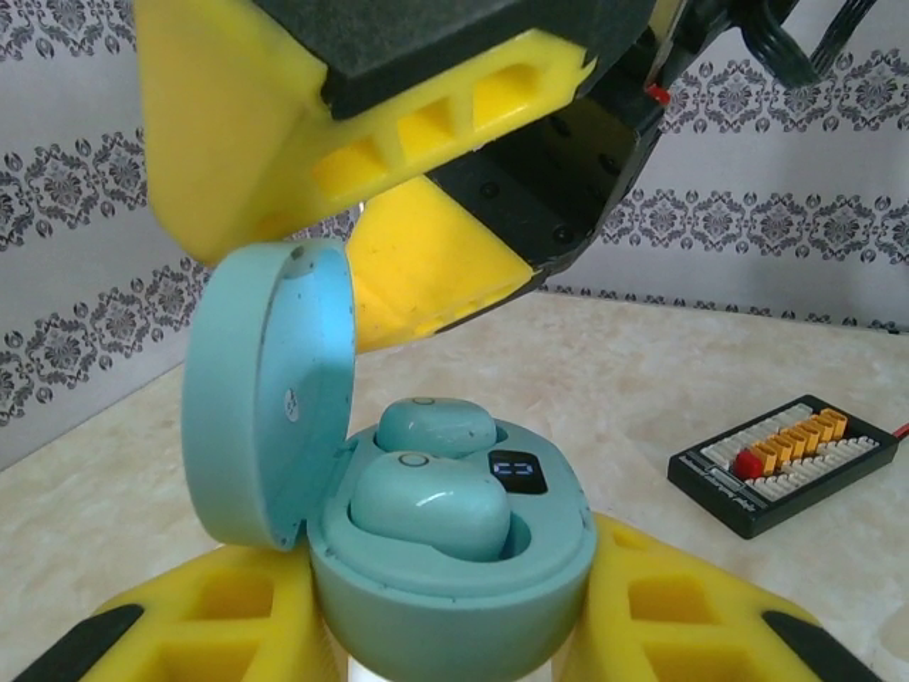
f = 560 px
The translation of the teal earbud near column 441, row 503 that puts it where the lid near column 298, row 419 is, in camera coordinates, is 2 centimeters left, 1 centimeter up and 2 centimeters forward.
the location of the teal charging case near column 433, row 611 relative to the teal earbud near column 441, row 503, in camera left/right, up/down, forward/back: 0 centimeters left, 1 centimeter down and 1 centimeter back
